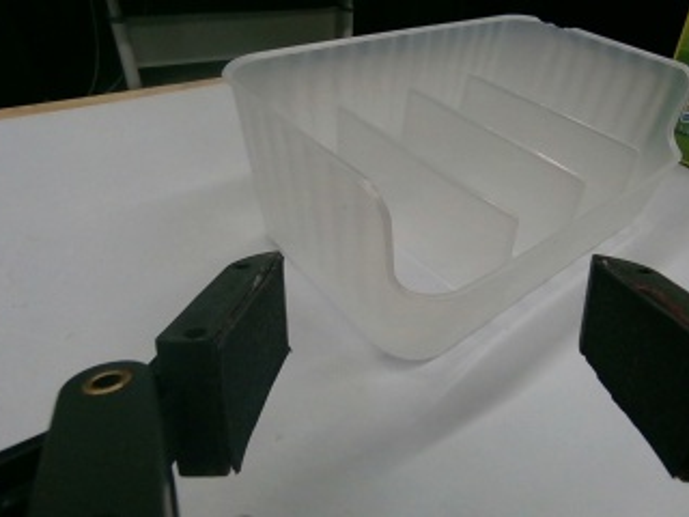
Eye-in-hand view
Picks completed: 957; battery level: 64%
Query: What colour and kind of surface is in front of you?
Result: A white tabletop
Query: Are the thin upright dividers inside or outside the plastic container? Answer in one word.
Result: Inside
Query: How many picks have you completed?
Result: 957 picks
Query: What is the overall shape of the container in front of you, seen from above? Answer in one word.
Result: Rectangular
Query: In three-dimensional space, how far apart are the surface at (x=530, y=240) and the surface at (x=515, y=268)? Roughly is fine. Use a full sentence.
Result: distance from the surface at (x=530, y=240) to the surface at (x=515, y=268) is roughly 7 centimetres
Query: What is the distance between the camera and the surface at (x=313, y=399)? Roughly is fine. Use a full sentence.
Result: Seen from the camera, the surface at (x=313, y=399) lies at a depth of 20 centimetres.
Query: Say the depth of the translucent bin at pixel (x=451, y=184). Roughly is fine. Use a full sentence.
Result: The camera depth at the translucent bin at pixel (x=451, y=184) is 21 centimetres.
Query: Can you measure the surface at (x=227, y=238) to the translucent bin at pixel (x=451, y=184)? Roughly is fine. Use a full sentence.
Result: The direct distance between the surface at (x=227, y=238) and the translucent bin at pixel (x=451, y=184) works out to 13 centimetres.
